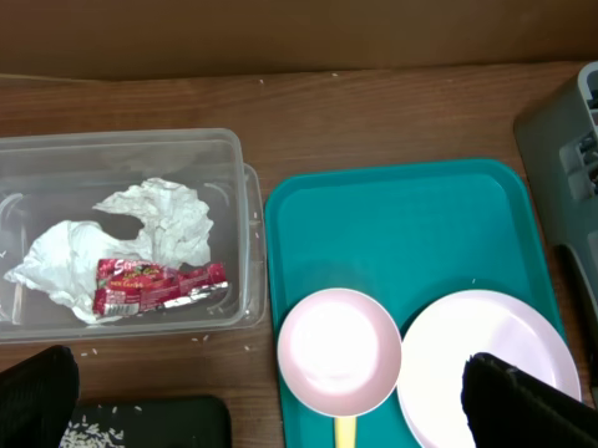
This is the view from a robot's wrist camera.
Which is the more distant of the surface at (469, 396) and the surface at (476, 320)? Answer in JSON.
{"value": "surface at (476, 320)"}
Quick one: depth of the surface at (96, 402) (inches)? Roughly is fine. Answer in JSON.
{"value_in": 16}
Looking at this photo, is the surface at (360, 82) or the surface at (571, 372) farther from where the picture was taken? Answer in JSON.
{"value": "surface at (360, 82)"}
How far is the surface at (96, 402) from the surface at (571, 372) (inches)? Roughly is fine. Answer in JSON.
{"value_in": 19}
